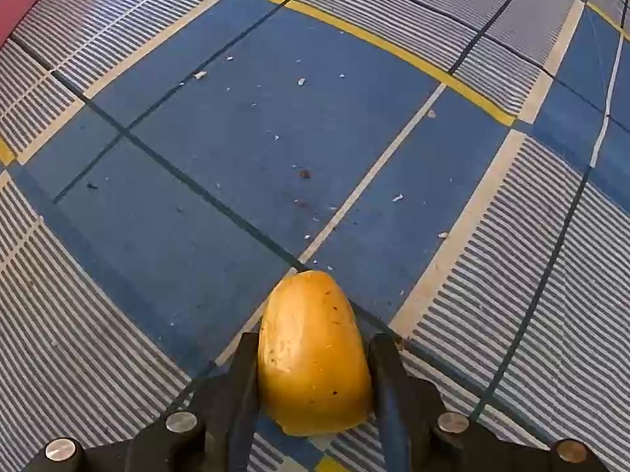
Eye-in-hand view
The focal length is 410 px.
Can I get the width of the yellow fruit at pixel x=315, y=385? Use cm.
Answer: It measures about 2.8 centimeters.
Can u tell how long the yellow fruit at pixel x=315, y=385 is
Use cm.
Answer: Looks like 4.5 centimeters.
